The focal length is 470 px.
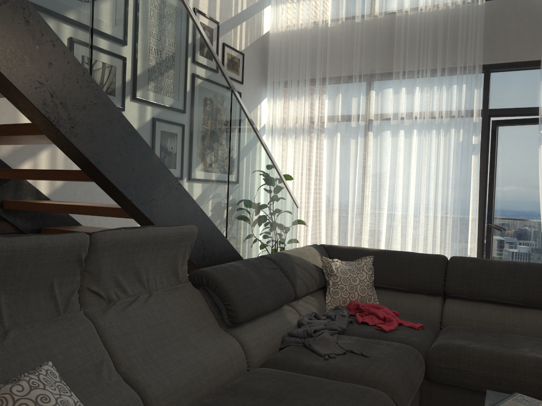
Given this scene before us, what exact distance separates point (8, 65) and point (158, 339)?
110 centimetres

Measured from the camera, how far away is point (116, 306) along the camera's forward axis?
5.85 feet

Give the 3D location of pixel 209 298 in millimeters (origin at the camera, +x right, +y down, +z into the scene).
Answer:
(-291, 454, 2231)

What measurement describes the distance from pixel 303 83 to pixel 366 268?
2.76m

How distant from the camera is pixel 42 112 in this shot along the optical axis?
1633 millimetres

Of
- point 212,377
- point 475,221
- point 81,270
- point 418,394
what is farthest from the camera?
point 475,221

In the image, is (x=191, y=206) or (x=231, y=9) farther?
(x=231, y=9)

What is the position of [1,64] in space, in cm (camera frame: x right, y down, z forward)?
(-86, -44, 150)

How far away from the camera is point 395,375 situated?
1968mm

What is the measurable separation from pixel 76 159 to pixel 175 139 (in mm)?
598

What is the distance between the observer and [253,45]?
209 inches

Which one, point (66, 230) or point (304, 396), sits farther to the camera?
point (66, 230)

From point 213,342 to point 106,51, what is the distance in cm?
130

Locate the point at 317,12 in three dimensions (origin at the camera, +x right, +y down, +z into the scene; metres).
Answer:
(0.53, -2.16, 5.32)

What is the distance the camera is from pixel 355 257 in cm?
340

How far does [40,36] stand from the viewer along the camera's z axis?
5.29 feet

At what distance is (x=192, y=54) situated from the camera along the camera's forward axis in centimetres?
244

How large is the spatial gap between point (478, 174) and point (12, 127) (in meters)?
3.96

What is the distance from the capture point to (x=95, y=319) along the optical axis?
1674 millimetres

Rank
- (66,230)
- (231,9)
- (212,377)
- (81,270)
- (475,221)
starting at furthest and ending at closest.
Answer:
(231,9) > (475,221) > (66,230) > (212,377) > (81,270)

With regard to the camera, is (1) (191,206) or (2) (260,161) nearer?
(1) (191,206)

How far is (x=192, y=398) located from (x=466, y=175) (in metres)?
3.65

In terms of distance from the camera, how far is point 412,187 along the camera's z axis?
4.88 m
